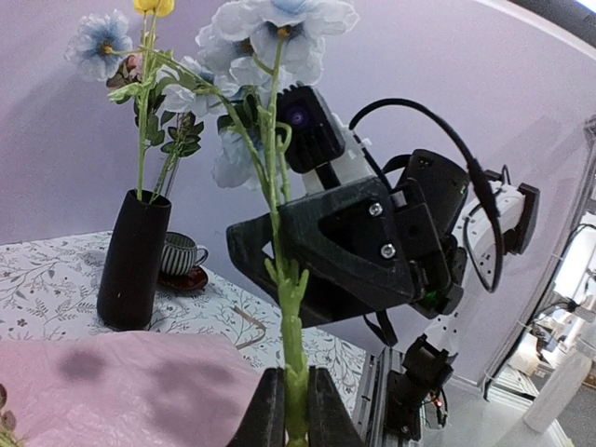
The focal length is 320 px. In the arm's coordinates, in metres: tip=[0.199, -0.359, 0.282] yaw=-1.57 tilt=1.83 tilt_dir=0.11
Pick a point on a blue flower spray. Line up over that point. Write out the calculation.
Blue flower spray: pixel (279, 19)
Where the gripper would land: below the image
Error right in the image ~ -0.059 m
Error up in the image ~ 0.062 m
Image right, in the arm's axes = (cos(yaw), sin(yaw)) = (cos(-1.57), sin(-1.57)) = (0.001, -1.000)
Image up, in the arm's axes = (-sin(yaw), cos(yaw)) = (1.000, 0.001)
Move = error right * image right + error up * image up = -0.059 * (0.001, -1.000) + 0.062 * (1.000, 0.001) = (0.062, 0.059) m
Goal = tip + move = (0.199, -0.359) + (0.062, 0.059) = (0.261, -0.300) m
Length of the move = sqrt(0.062**2 + 0.059**2) = 0.086 m
Lined up already (within 0.02 m)? 0.086 >= 0.02, so no
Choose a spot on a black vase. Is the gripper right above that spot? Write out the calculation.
Black vase: pixel (133, 261)
Where the gripper would land: below the image
Error right in the image ~ -0.194 m
Error up in the image ~ 0.309 m
Image right, in the arm's axes = (cos(yaw), sin(yaw)) = (cos(-1.57), sin(-1.57)) = (0.001, -1.000)
Image up, in the arm's axes = (-sin(yaw), cos(yaw)) = (1.000, 0.001)
Move = error right * image right + error up * image up = -0.194 * (0.001, -1.000) + 0.309 * (1.000, 0.001) = (0.309, 0.194) m
Goal = tip + move = (0.199, -0.359) + (0.309, 0.194) = (0.508, -0.165) m
Length of the move = sqrt(0.309**2 + 0.194**2) = 0.365 m
Lined up (within 0.02 m)? 0.365 >= 0.02, so no
